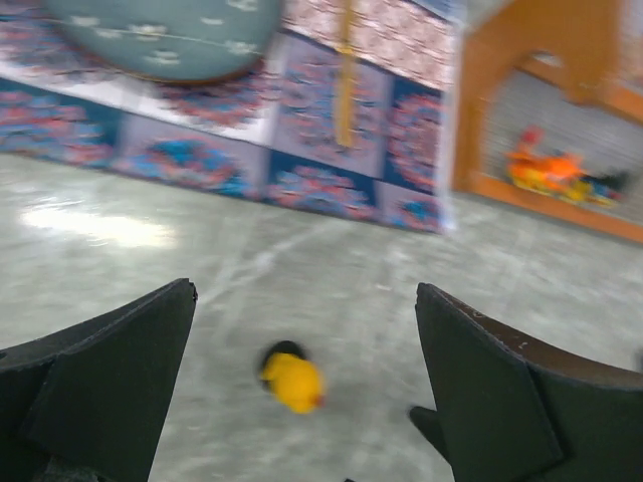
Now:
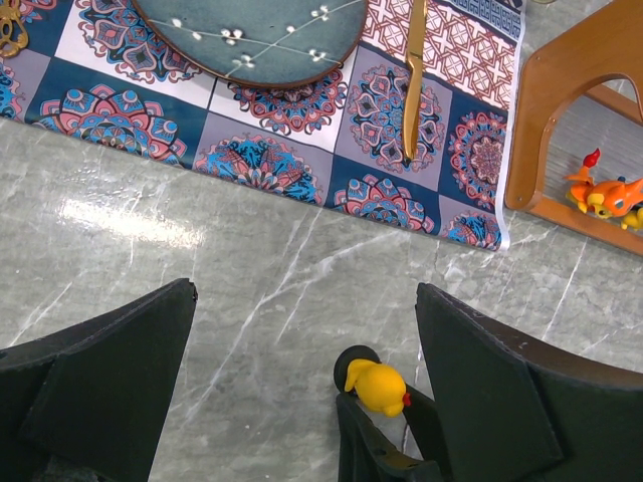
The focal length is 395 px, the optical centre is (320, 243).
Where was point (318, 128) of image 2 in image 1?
[248, 122]
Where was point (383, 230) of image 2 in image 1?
[322, 221]
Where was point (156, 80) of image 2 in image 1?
[69, 84]
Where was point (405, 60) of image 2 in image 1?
[335, 47]
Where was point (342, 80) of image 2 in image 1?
[267, 71]
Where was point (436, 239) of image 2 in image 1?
[378, 226]
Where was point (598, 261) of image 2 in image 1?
[544, 236]
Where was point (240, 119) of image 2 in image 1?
[164, 119]
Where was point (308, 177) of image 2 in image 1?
[242, 173]
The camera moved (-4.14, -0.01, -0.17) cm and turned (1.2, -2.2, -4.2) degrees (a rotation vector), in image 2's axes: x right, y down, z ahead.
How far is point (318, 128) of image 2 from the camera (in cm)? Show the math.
Same point in image 1: (248, 122)
Lens distortion: small
Without the rotation = (248, 122) rotated by (-1.2, 2.2, 4.2) degrees = (273, 127)
Disparity in x = 273 - 318 = -45 px
Pixels from centre = 273 - 320 = -47 px
Depth = (focal length × move right - pixels from centre × move ahead) / disparity = (395 × (-4.14) - (-47) × (-0.17)) / (-45) = (-1635.3 - 7.99) / (-45) = -1643.29 / (-45) = 36.5 cm
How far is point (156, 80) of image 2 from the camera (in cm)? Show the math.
Same point in image 1: (69, 84)
Lens distortion: small
Without the rotation = (69, 84) rotated by (-1.2, 2.2, 4.2) degrees = (103, 80)
Disparity in x = 103 - 156 = -53 px
Pixels from centre = 103 - 320 = -217 px
Depth = (focal length × move right - pixels from centre × move ahead) / disparity = (395 × (-4.14) - (-217) × (-0.17)) / (-53) = (-1635.3 - 36.89) / (-53) = -1672.19 / (-53) = 31.6 cm
